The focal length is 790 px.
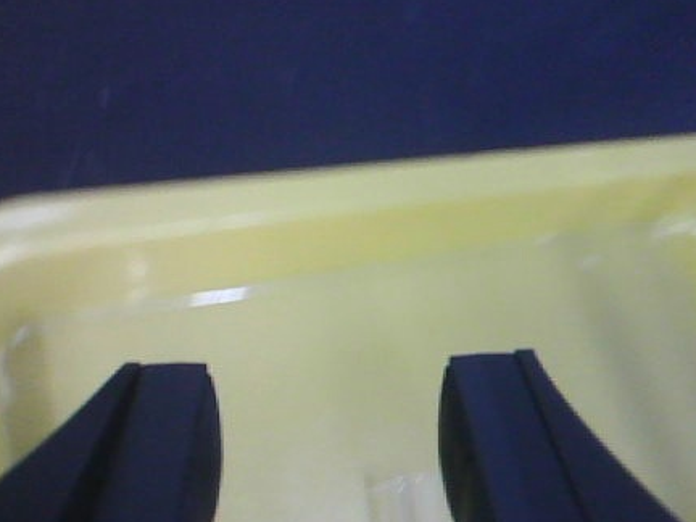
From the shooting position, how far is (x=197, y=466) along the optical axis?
9.5 centimetres

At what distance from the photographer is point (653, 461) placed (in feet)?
0.991

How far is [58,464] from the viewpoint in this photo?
8.2 centimetres

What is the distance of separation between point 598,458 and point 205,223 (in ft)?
0.524

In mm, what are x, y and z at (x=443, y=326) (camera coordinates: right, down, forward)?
(34, 23, 286)

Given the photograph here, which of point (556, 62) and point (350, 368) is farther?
point (556, 62)

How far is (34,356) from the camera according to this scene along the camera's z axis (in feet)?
0.737

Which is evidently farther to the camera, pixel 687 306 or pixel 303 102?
pixel 687 306

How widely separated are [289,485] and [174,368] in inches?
5.87

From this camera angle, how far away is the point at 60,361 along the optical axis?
0.230m

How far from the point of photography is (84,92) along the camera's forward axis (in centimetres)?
26.4

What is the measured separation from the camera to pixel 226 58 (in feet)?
0.956

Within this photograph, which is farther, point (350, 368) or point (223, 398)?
point (350, 368)

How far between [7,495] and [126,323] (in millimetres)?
166

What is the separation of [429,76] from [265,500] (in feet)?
0.594

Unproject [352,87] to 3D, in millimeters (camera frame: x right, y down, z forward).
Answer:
(1, -68, 309)

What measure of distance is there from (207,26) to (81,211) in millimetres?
109

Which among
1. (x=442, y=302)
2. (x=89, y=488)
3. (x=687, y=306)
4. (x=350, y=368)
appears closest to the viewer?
(x=89, y=488)

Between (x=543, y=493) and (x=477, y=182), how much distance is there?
197mm

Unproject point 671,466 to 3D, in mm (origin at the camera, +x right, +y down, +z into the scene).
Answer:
(120, 76, 305)

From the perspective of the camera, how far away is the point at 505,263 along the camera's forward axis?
11.90 inches

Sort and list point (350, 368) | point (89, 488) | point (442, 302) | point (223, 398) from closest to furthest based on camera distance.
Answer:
point (89, 488) → point (223, 398) → point (350, 368) → point (442, 302)

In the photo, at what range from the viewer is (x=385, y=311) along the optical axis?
27.8 cm
